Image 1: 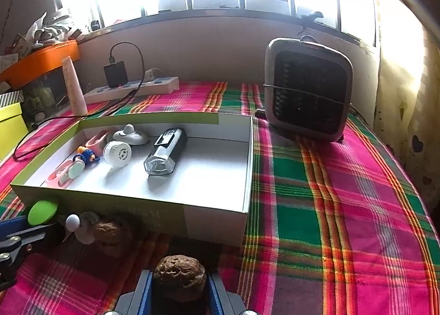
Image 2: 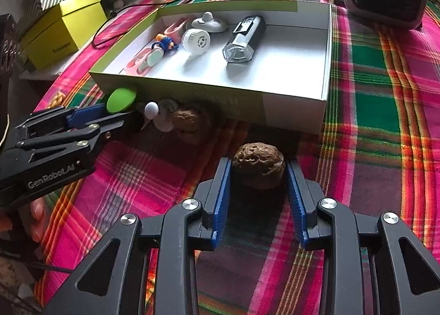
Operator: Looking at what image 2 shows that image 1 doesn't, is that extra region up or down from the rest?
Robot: down
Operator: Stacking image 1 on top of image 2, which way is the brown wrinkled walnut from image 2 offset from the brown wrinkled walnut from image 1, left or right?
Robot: right
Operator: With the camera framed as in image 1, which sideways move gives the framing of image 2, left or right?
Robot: left
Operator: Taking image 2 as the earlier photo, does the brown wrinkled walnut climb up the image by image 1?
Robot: no
